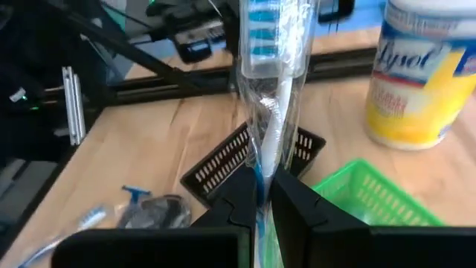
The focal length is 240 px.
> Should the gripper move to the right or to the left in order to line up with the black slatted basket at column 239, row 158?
left
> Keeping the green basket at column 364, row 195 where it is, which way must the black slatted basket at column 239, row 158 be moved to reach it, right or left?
right
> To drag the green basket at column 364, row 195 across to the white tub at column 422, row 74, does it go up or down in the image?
up
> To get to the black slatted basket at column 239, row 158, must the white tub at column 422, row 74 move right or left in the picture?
left
